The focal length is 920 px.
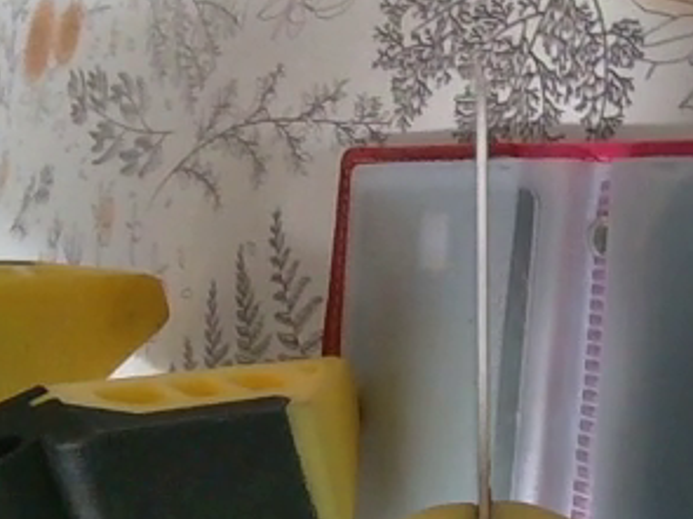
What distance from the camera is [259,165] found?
0.257 metres

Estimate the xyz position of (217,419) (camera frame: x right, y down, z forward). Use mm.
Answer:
(-19, 24, 148)

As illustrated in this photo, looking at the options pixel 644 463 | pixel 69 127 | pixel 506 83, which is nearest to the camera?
pixel 644 463

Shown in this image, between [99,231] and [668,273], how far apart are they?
253mm

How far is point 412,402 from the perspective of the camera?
181 mm

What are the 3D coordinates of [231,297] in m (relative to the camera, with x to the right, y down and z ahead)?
(-0.031, 0.010, 0.262)

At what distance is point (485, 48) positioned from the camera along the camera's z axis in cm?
18.5

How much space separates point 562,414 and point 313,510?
4.5 cm

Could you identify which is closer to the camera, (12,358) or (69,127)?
(12,358)

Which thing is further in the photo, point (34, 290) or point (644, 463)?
point (34, 290)

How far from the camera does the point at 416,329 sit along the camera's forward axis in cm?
18.3

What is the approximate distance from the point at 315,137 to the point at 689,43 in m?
0.111

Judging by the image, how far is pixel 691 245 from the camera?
0.442 ft

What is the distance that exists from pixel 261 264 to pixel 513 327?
10.3cm

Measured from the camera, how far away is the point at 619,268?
0.145 meters

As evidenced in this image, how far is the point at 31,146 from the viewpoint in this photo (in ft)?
1.401

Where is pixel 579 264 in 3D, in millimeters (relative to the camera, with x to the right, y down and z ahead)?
(39, 1, 152)

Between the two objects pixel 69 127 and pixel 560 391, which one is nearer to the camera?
pixel 560 391

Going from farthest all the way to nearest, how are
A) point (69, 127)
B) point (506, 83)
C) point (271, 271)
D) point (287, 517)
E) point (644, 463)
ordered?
1. point (69, 127)
2. point (271, 271)
3. point (506, 83)
4. point (287, 517)
5. point (644, 463)

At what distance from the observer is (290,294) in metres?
0.238

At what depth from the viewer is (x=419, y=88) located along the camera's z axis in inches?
7.94

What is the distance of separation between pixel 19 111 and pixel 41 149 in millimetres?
45

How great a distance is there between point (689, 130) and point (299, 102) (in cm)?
12.4
